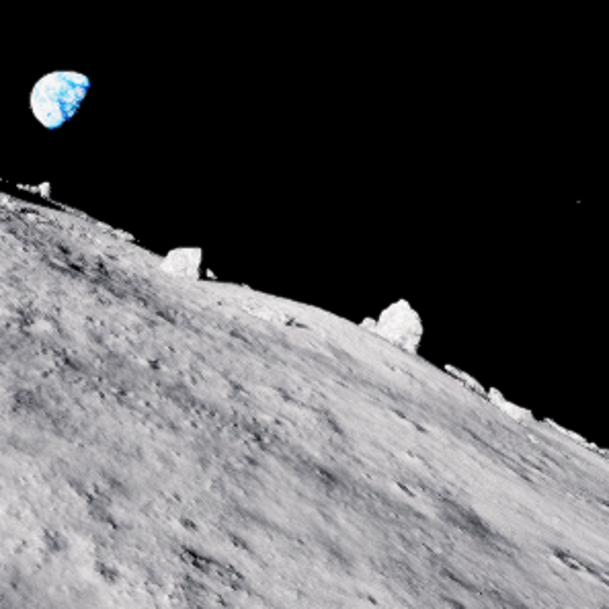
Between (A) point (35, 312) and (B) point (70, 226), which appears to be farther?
(B) point (70, 226)

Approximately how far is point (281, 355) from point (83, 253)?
16809 millimetres

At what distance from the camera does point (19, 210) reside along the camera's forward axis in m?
44.8

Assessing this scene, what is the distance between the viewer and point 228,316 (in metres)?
35.8

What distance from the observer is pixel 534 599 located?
41.4 ft

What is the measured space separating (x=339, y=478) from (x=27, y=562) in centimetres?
870

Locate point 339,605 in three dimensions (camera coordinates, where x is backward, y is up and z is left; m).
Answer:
(-10.05, -4.81, -0.58)

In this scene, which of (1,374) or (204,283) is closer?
(1,374)

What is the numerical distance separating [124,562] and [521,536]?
11.3 metres

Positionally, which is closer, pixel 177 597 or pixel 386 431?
pixel 177 597

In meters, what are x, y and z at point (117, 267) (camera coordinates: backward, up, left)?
(-41.62, 1.92, 10.79)

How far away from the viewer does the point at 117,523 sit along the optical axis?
1049 cm

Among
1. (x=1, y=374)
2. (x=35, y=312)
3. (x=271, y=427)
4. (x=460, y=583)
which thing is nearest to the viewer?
(x=460, y=583)

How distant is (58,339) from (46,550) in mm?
11180

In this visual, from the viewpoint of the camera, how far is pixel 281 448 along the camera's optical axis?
1703 cm

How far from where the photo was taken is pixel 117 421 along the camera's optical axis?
15.0 meters

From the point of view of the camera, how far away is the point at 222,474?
13939mm

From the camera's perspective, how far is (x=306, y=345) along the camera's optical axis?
35356 mm

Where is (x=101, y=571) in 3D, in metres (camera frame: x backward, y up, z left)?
(-9.07, -3.65, 2.68)

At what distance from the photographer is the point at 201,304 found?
37.2 meters

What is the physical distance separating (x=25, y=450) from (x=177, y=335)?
1427cm

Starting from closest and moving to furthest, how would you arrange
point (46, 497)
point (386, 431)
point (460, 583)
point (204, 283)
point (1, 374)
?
1. point (46, 497)
2. point (460, 583)
3. point (1, 374)
4. point (386, 431)
5. point (204, 283)

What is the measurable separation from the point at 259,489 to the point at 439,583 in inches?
166
